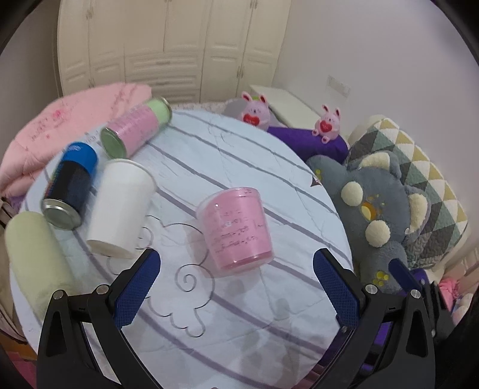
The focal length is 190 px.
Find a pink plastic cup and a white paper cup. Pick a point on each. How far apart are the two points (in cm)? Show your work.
Pink plastic cup: at (236, 227), depth ≈ 15.1 cm
White paper cup: at (119, 206), depth ≈ 14.6 cm
Gap in the image plane ≈ 10.9 cm
Depth gap = 15.1 - 14.6 = 0.5 cm
Total distance = √(gap in the image plane² + depth gap²) = √(10.9² + 0.5²) = 10.9 cm
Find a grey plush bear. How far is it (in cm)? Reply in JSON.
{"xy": [377, 215], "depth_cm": 48.7}
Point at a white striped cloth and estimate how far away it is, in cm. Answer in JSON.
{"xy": [239, 314], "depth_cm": 14.8}
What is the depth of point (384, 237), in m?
0.444
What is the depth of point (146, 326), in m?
0.125
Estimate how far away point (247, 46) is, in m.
1.374
